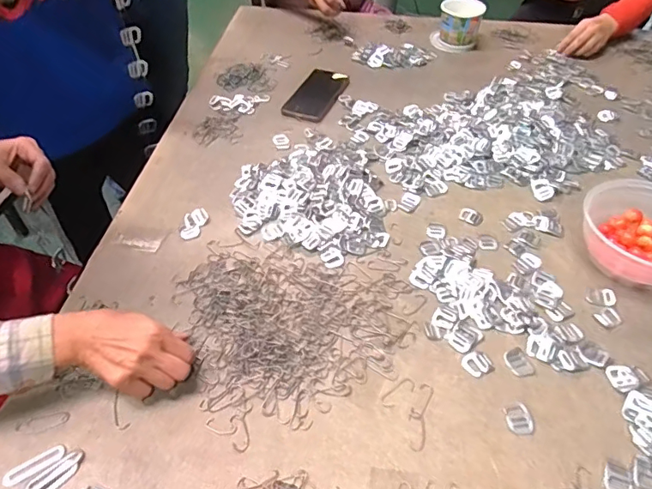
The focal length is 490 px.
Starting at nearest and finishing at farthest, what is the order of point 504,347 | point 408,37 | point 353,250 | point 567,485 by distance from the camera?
point 567,485
point 504,347
point 353,250
point 408,37

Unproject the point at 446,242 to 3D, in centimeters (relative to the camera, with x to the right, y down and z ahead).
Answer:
(16.9, -0.3, 68.6)

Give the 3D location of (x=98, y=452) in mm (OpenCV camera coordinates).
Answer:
(-227, 208, 487)

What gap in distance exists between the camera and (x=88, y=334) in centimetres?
48.8

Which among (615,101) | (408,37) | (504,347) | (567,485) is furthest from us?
(408,37)

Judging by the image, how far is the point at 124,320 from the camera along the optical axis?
1.660 ft

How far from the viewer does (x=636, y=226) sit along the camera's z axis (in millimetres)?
677

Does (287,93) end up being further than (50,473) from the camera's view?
Yes

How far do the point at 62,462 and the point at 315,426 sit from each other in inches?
9.84

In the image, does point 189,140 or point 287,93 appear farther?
point 287,93

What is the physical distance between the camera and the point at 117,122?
1017mm

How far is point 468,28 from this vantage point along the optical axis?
1093mm

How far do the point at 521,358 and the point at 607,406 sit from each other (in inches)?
3.80

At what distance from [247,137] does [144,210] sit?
0.241 meters

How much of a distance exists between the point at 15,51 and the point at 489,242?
83.3cm

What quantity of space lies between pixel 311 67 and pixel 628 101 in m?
0.646

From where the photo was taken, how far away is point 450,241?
68.8 centimetres

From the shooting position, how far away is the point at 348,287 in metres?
0.632

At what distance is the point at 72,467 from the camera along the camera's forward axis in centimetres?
47.6

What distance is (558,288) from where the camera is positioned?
0.626 metres

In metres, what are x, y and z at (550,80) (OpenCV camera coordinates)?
(0.467, -0.342, 1.016)

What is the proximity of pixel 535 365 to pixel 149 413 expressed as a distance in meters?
0.428
